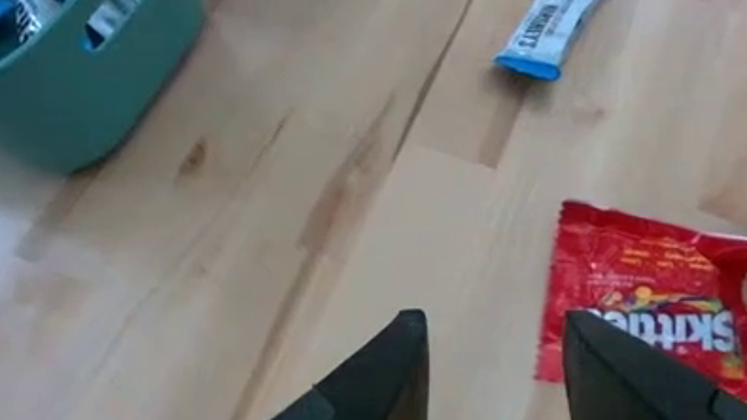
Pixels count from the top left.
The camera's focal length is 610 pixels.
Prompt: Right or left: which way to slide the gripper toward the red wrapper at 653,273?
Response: right

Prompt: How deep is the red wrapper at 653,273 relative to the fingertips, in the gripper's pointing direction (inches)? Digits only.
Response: 4.5

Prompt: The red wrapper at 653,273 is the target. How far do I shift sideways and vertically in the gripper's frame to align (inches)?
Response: 2.7 right; 1.5 down

